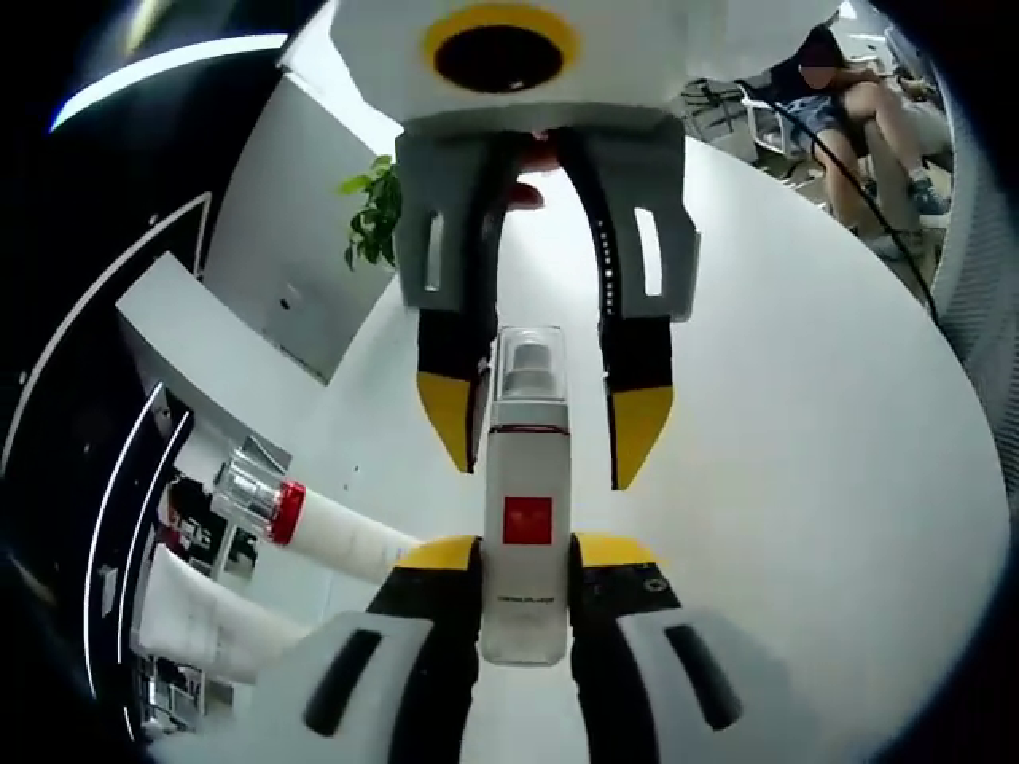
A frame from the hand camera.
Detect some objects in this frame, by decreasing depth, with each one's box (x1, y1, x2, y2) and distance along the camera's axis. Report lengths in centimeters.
1. green potted plant: [338, 154, 401, 269], 72.5 cm
2. white cosmetic tube: [212, 446, 420, 584], 13.1 cm
3. white bottle with red collar: [481, 328, 570, 665], 9.3 cm

